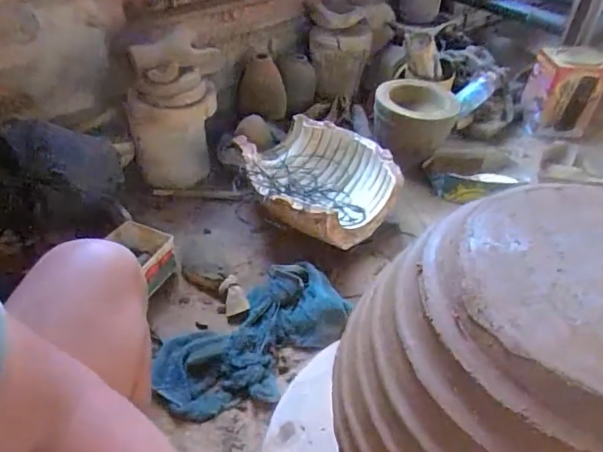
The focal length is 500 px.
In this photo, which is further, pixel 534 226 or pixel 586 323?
pixel 534 226

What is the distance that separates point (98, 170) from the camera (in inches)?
42.08

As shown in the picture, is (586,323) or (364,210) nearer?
(586,323)

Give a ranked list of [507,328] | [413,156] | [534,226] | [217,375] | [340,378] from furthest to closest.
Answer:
[413,156] > [217,375] > [340,378] > [534,226] > [507,328]

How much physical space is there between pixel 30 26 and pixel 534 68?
4.273 feet

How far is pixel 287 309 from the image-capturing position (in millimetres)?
937

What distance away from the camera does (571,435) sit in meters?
0.239

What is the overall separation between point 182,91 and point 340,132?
38.1 cm

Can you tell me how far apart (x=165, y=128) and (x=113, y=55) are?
19.0 centimetres

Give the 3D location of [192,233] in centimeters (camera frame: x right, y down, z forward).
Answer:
(-25.3, 1.7, 115.7)

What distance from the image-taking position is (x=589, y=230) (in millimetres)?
317

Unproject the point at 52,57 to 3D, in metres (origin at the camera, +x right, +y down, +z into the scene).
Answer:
(-0.539, -0.365, 1.073)

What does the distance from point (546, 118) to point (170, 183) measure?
108.1 centimetres

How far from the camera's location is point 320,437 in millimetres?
537

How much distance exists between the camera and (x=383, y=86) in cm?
129.5

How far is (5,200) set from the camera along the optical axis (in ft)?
3.281

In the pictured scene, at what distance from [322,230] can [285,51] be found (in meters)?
0.596

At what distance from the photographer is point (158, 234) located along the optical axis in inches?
39.81

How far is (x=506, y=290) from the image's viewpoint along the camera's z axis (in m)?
0.278

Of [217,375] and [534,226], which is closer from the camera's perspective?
[534,226]

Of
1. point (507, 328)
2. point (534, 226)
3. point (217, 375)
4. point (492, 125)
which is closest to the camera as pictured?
point (507, 328)

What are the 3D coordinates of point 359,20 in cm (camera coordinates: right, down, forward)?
(16.1, -57.2, 139.9)

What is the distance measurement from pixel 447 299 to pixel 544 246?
7.3 centimetres
